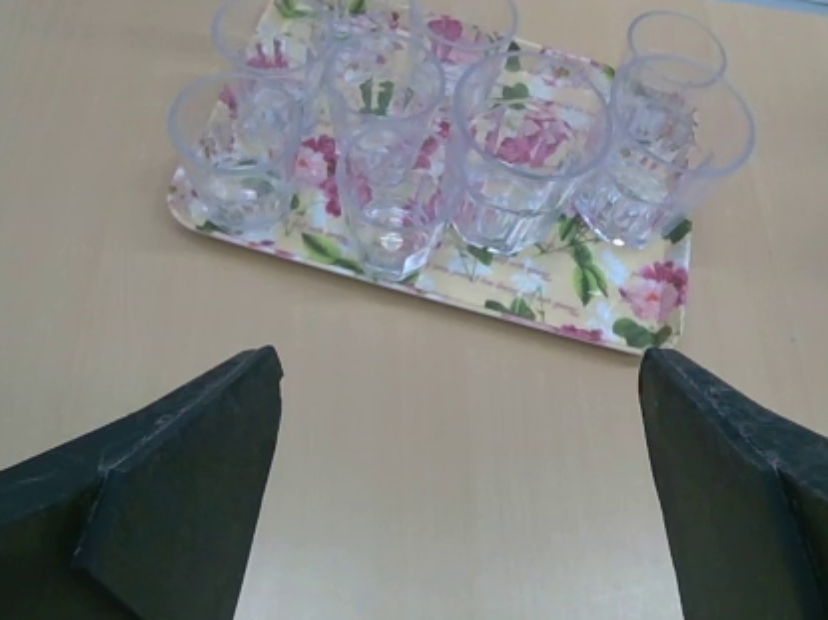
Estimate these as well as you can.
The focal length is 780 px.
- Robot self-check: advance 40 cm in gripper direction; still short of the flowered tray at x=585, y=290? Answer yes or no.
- No.
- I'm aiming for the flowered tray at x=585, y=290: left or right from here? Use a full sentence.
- The flowered tray at x=585, y=290 is positioned to the gripper's right.
